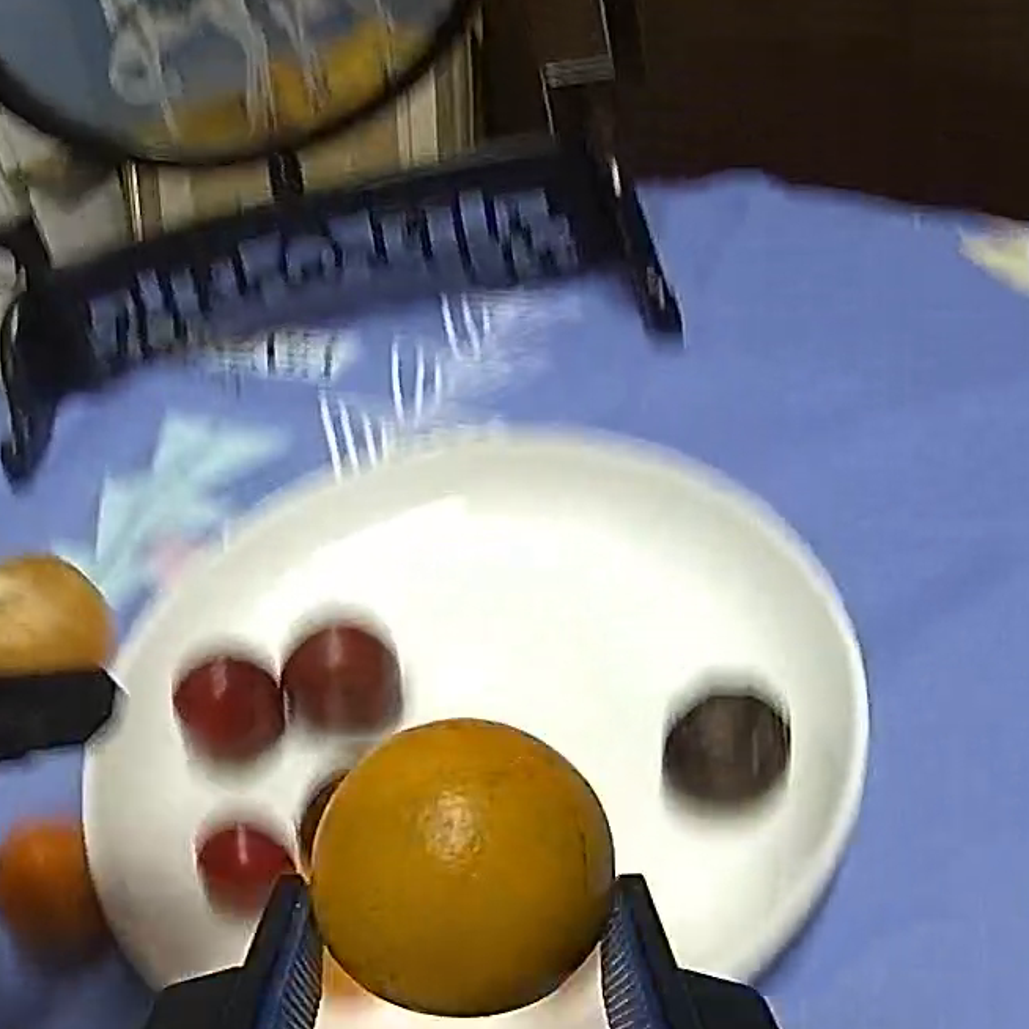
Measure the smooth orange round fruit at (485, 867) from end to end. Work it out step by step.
Physical span ≈ 3.6 cm
Edges: (307, 867), (614, 867)
Apparent span = 614 - 307 = 307 px
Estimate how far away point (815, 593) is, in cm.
30.5
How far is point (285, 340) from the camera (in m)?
0.559
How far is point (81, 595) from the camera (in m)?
0.190
